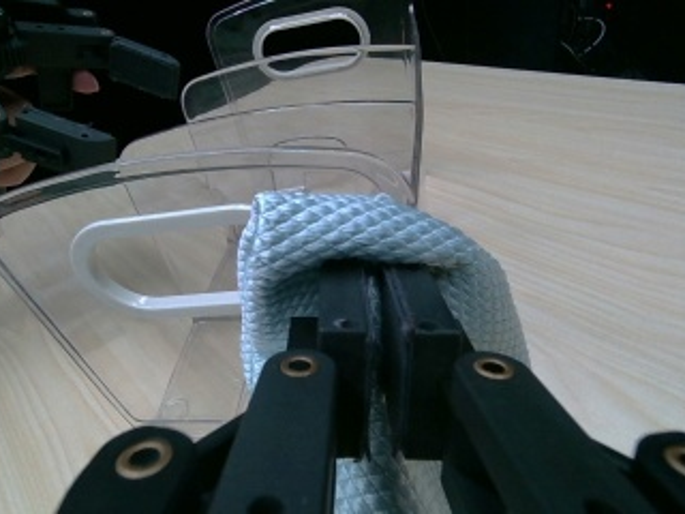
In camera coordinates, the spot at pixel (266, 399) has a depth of 0.060m.
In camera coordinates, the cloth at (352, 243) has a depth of 0.092m.
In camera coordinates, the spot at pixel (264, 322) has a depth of 0.097m.
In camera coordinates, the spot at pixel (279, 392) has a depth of 0.062m.
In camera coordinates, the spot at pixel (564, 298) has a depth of 0.260m.
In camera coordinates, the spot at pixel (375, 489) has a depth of 0.079m.
